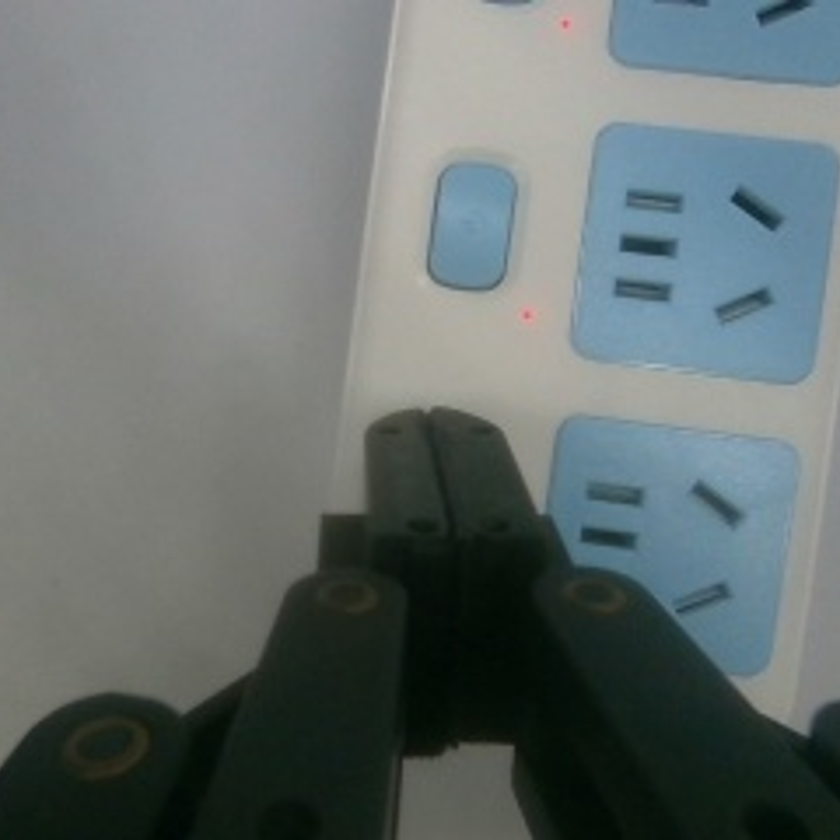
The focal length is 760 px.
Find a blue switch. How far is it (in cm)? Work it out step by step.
Pixel: (474, 225)
Edge pixels: (463, 289), (481, 161)
Size in pixels = √((481 - 463)² + (289 - 161)²) = 129 px
True size ≈ 1.9 cm
Distance from the camera = focal length · true size / size in pixels = 760 · 1.9 / 129 = 11.2 cm
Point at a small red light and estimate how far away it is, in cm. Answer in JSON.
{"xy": [526, 316], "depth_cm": 11.1}
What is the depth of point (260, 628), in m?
0.144
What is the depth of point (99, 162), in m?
0.145
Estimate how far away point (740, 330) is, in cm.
10.9
